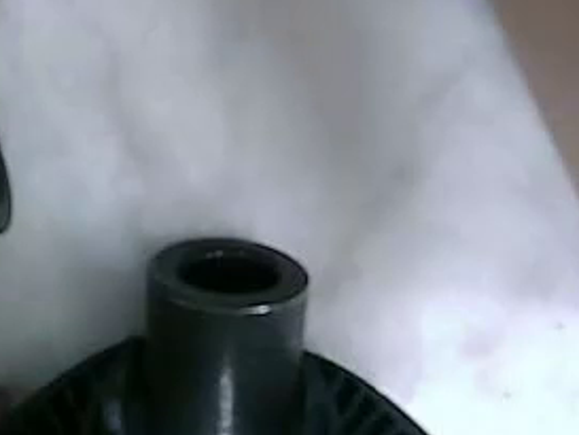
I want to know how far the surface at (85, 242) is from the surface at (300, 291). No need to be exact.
1 inch.

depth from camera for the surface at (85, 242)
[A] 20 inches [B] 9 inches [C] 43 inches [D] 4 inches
D

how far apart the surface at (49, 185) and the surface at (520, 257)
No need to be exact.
2 inches.

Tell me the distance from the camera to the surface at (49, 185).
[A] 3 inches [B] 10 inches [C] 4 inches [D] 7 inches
C

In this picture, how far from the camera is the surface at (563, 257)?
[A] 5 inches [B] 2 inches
A

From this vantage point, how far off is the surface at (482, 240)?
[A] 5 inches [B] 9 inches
A

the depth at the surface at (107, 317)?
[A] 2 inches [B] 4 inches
B

